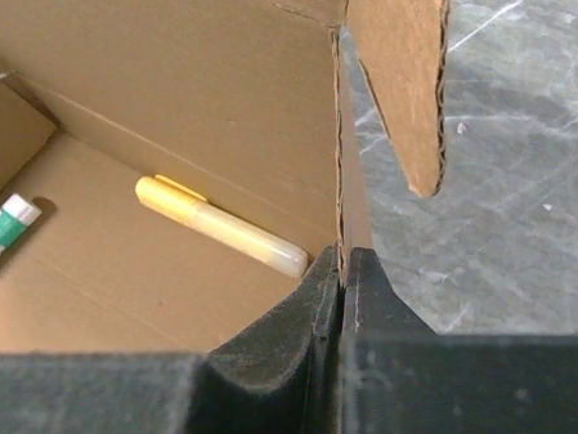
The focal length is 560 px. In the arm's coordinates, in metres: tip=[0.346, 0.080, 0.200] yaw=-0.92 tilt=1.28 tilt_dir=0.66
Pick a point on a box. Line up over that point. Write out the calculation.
Box: pixel (148, 5)
Where the gripper would land: (378, 352)
Gap right in the image ≈ -0.063 m
Gap up in the image ≈ 0.078 m
Image right, in the arm's axes = (cos(yaw), sin(yaw)) = (cos(-0.92), sin(-0.92)) = (0.606, -0.796)
Image up, in the arm's axes = (-sin(yaw), cos(yaw)) = (0.796, 0.606)
Move = gap right × image right + gap up × image up = -0.063 × (0.606, -0.796) + 0.078 × (0.796, 0.606) = (0.024, 0.097) m
Goal = tip + move = (0.346, 0.080) + (0.024, 0.097) = (0.370, 0.177) m
Length of the move = √(0.024² + 0.097²) = 0.100 m
Lined up before the move (within 0.02 m)? 0.100 ≥ 0.02, so no
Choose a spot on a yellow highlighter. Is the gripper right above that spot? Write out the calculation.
Yellow highlighter: pixel (164, 196)
Where the gripper would land: (378, 352)
Gap right in the image ≈ -0.132 m
Gap up in the image ≈ 0.092 m
Image right, in the arm's axes = (cos(yaw), sin(yaw)) = (cos(-0.92), sin(-0.92)) = (0.606, -0.796)
Image up, in the arm's axes = (-sin(yaw), cos(yaw)) = (0.796, 0.606)
Move = gap right × image right + gap up × image up = -0.132 × (0.606, -0.796) + 0.092 × (0.796, 0.606) = (-0.007, 0.161) m
Goal = tip + move = (0.346, 0.080) + (-0.007, 0.161) = (0.339, 0.241) m
Length of the move = √((-0.007)² + 0.161²) = 0.161 m
Lined up (within 0.02 m)? 0.161 ≥ 0.02, so no
